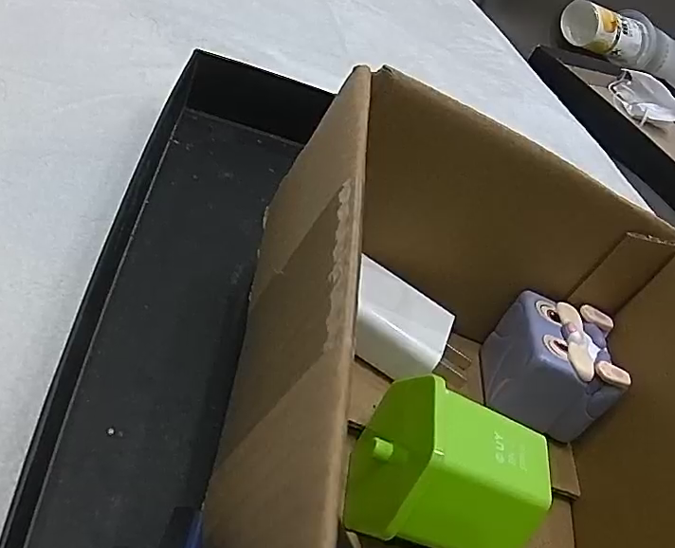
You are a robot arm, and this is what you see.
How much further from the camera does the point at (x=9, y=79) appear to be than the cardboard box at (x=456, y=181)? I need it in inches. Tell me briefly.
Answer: That's about 2.3 in.
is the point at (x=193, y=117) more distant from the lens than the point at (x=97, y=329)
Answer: yes
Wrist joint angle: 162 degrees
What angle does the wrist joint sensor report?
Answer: 162 degrees
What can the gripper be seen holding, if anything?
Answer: Nothing that can be seen
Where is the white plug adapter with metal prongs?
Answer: It is inside the brown cardboard box, next to the bright green container.
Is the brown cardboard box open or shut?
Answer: Open
